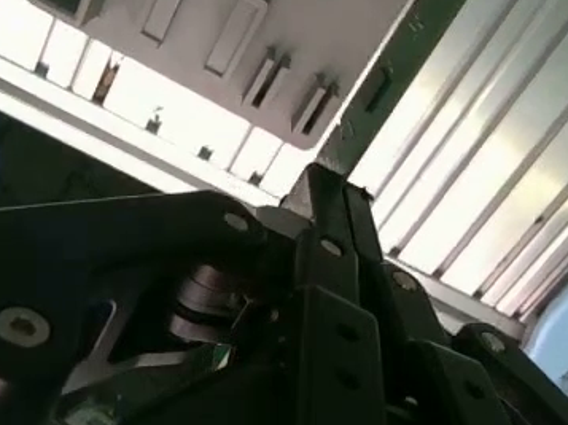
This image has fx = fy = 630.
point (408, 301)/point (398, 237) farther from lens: point (398, 237)
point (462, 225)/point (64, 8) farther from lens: point (462, 225)
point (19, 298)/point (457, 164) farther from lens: point (457, 164)
